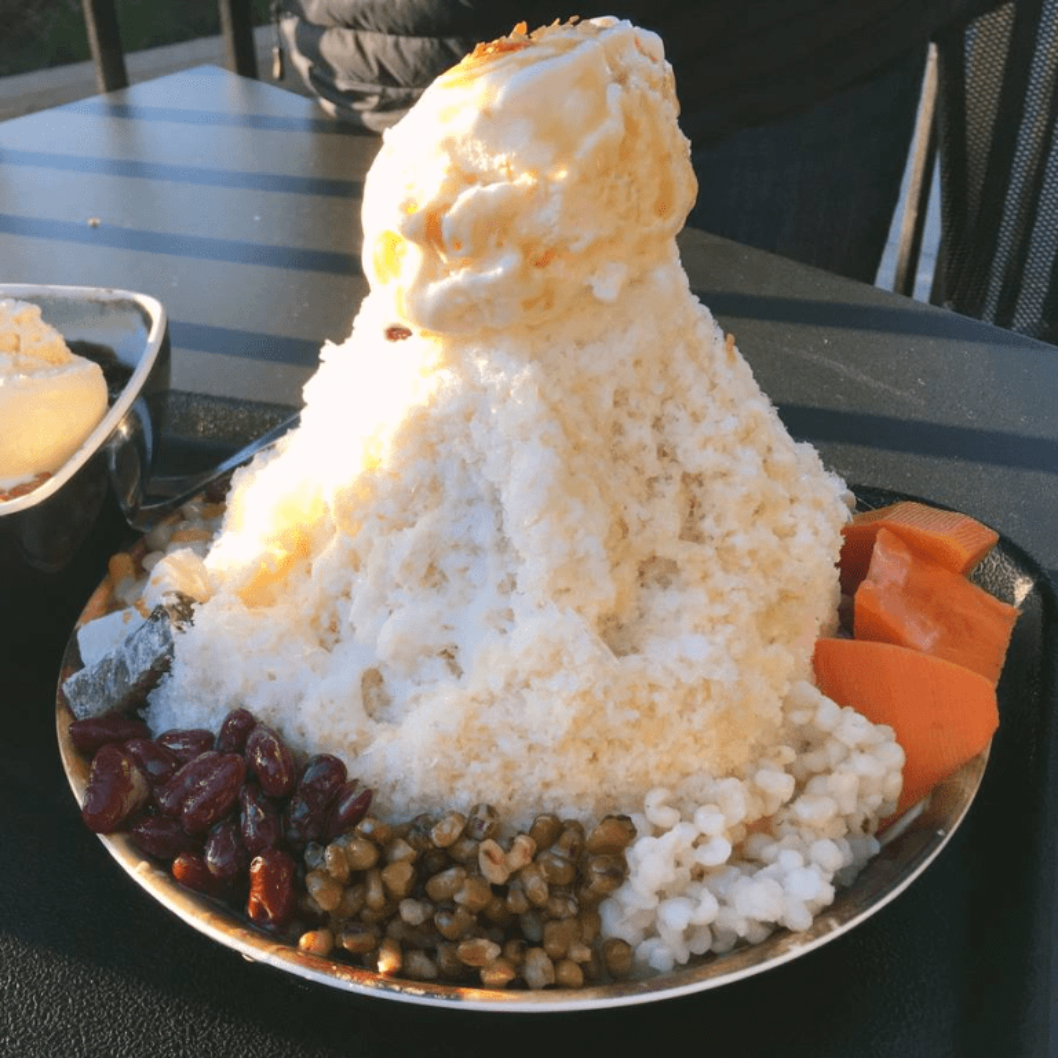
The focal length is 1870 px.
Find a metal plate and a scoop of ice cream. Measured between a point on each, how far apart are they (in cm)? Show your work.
Metal plate: at (670, 985), depth ≈ 37.9 cm
Scoop of ice cream: at (529, 181), depth ≈ 39.2 cm
Offset in the image plane ≈ 16.8 cm
Depth offset = 39.2 − 37.9 = 1.3 cm
Straight-line distance = √(offset in the image plane² + depth offset²) = √(16.8² + 1.3²) = 16.9 cm
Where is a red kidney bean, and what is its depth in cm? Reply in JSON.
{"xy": [113, 790], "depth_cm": 41.0}
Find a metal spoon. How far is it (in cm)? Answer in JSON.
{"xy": [196, 482], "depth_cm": 57.6}
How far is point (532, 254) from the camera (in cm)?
39.3
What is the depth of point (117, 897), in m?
0.44
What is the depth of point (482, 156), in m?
0.40
